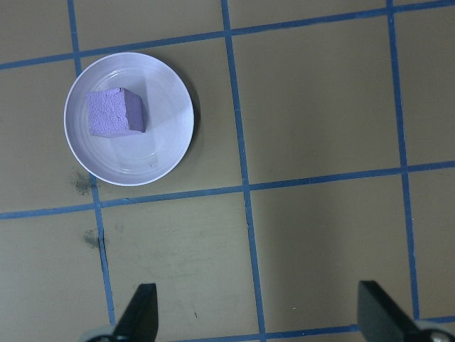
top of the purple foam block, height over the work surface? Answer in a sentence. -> Measured up from the work surface, the highest point of the purple foam block is at 0.067 m.
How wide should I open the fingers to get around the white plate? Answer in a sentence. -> From the image, the width of the white plate is estimated at 0.198 m.
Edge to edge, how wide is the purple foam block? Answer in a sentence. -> The real width of the purple foam block is roughly 0.075 m.
